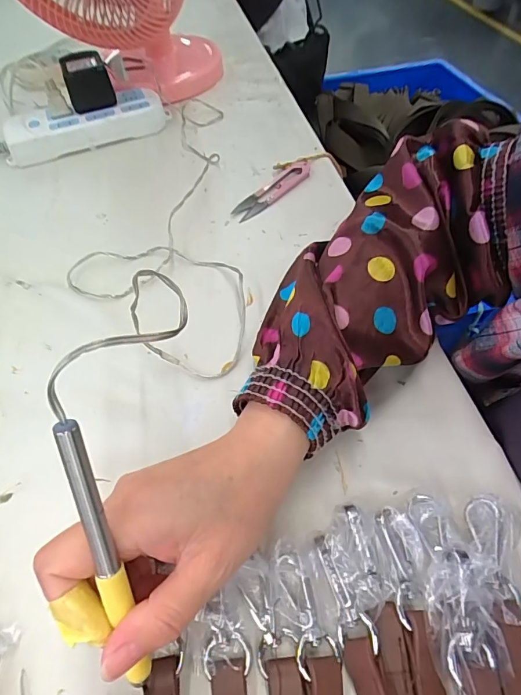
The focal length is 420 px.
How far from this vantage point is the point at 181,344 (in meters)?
0.32

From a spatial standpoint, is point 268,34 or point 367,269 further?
point 268,34

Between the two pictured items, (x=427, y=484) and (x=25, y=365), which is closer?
(x=427, y=484)

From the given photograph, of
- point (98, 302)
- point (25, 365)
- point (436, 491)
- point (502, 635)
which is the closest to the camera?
point (502, 635)

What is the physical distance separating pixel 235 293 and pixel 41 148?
328 mm

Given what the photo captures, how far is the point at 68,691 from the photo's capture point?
0.663 feet

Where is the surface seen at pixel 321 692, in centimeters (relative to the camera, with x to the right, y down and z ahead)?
(2.7, 15.4, 18.8)

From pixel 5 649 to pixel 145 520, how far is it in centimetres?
11.9

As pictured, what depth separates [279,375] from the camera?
0.768 feet

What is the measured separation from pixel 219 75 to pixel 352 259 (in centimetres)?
48.7

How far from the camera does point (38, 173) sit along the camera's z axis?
0.49 meters

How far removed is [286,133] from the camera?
499mm

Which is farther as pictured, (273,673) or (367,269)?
(367,269)

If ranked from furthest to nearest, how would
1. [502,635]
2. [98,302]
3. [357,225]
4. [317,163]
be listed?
1. [317,163]
2. [98,302]
3. [357,225]
4. [502,635]

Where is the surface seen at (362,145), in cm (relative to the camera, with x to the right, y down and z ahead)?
(19.1, -37.8, 79.3)

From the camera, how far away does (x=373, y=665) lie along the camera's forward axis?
0.625 feet

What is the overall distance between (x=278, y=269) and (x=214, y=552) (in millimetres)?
248

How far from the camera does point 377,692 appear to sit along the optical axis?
0.19 m

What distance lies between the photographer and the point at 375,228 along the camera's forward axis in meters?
0.27

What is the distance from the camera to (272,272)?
36.6 centimetres

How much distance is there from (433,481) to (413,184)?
184mm

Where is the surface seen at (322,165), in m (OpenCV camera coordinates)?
(0.066, -0.194, 0.449)

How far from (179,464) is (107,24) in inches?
23.04
